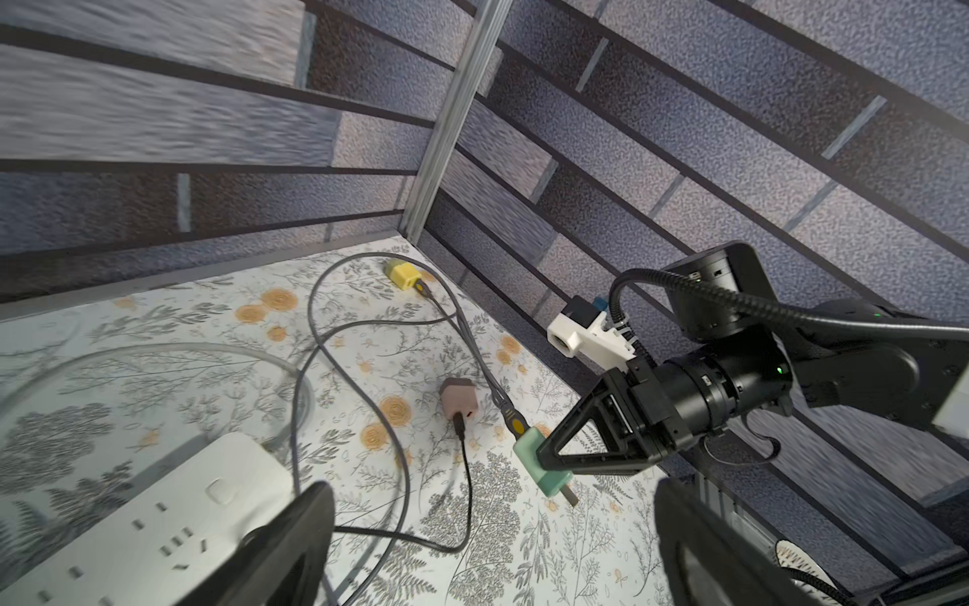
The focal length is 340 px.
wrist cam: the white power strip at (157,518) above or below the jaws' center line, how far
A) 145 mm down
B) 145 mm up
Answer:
A)
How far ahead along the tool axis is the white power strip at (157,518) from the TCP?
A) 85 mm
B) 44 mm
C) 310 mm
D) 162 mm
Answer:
A)
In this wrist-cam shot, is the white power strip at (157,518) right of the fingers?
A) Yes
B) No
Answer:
B)
